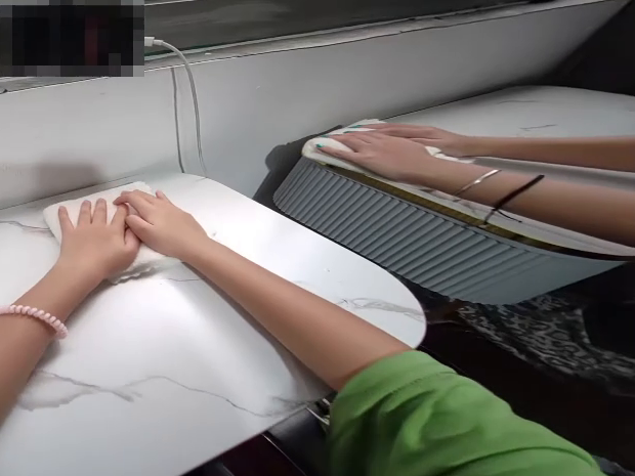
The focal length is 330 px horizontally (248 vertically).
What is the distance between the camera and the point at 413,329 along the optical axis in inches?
17.32

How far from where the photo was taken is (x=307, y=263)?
1.495ft

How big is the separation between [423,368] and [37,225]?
1.189 feet

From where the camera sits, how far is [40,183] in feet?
1.176

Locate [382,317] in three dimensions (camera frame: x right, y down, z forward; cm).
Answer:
(5.5, 9.9, 43.4)

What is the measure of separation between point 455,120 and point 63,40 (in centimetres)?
79.7

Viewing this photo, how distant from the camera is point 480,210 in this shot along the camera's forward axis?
0.671m

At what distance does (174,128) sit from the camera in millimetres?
485

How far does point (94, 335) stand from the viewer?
26.3 centimetres

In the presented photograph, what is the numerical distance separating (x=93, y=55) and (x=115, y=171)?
21.4cm

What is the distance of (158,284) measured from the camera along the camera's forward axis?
1.128ft

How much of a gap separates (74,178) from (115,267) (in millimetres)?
221

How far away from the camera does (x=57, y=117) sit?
12.27 inches

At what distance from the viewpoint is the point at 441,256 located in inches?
28.01

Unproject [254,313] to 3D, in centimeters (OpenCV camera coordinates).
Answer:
(-3.8, 8.8, 33.1)

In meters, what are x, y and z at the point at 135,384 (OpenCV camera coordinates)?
(-0.112, 0.159, 0.251)
